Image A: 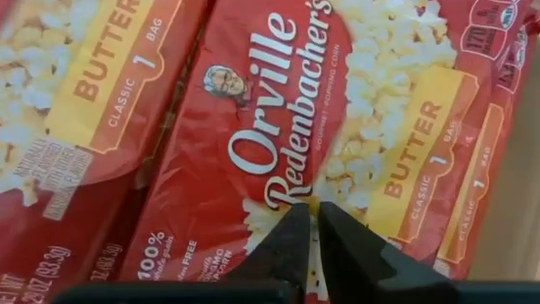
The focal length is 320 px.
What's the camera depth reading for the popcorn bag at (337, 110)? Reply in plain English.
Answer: The depth of the popcorn bag at (337, 110) is 108 mm.
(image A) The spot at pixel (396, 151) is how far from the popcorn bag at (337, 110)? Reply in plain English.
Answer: The vector from the popcorn bag at (337, 110) to the spot at pixel (396, 151) has a length of 26 mm.
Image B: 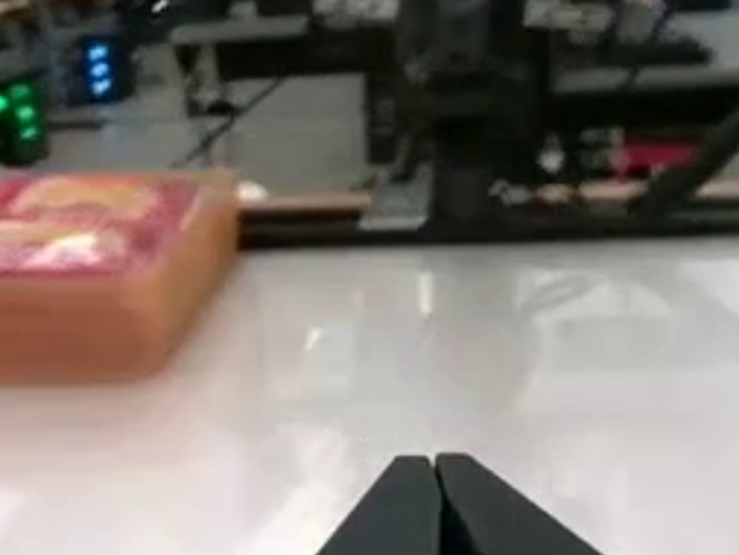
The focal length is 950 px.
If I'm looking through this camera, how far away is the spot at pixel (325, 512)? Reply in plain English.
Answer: Along the camera's viewing axis, the spot at pixel (325, 512) is 410 mm out.
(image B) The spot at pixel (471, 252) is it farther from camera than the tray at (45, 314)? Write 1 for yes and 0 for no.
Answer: 1
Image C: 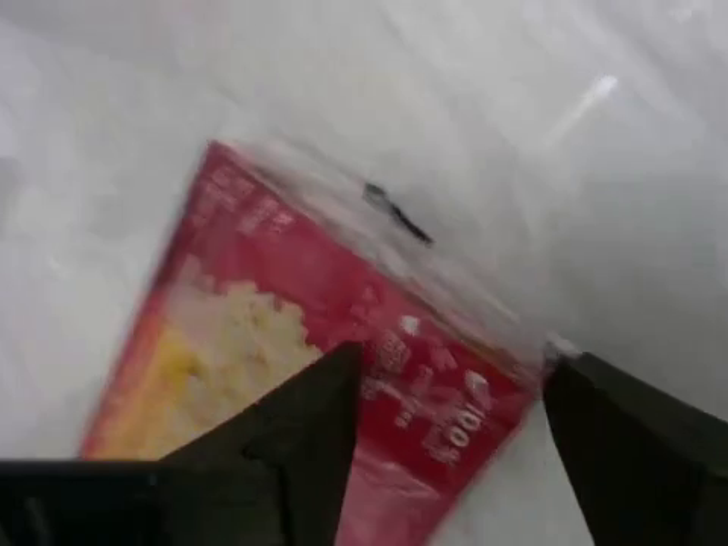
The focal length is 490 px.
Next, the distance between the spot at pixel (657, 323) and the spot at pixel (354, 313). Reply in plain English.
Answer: A straight line from the spot at pixel (657, 323) to the spot at pixel (354, 313) would be 61 mm long.
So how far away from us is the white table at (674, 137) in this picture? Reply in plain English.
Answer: The distance between the camera and the white table at (674, 137) comes out to 83 mm.
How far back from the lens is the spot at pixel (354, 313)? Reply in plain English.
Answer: The distance between the camera and the spot at pixel (354, 313) comes out to 108 mm.
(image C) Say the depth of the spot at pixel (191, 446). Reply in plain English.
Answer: The spot at pixel (191, 446) lies at roughly 64 mm from the camera.
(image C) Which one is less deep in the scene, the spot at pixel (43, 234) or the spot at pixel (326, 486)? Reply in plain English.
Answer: Measured from the camera, the closer of the spot at pixel (43, 234) and the spot at pixel (326, 486) is the spot at pixel (326, 486).
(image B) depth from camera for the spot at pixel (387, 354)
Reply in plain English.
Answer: Along the camera's viewing axis, the spot at pixel (387, 354) is 564 mm out.
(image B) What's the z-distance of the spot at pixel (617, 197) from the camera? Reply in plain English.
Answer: The distance between the camera and the spot at pixel (617, 197) comes out to 797 mm.
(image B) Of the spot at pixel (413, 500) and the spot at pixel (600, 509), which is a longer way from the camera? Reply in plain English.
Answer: Between the spot at pixel (413, 500) and the spot at pixel (600, 509), the object deeper in the scene is the spot at pixel (600, 509).
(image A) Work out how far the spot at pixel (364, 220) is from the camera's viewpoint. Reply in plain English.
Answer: The distance between the camera and the spot at pixel (364, 220) comes out to 108 mm.
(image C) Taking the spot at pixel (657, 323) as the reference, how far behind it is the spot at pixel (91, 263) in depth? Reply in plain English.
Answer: Relative to the spot at pixel (657, 323), the spot at pixel (91, 263) is further back by 73 mm.
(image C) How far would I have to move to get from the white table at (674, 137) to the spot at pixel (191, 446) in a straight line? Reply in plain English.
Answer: The straight-line distance between the white table at (674, 137) and the spot at pixel (191, 446) is 93 mm.
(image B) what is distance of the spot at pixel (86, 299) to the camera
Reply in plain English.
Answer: The spot at pixel (86, 299) lies at roughly 524 mm from the camera.
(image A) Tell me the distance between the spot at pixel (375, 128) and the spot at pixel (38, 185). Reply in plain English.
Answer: The distance from the spot at pixel (375, 128) to the spot at pixel (38, 185) is 105 mm.
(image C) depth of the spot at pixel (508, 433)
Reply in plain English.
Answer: The depth of the spot at pixel (508, 433) is 98 mm.
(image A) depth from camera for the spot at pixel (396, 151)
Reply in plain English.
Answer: The camera is separated from the spot at pixel (396, 151) by 110 mm.
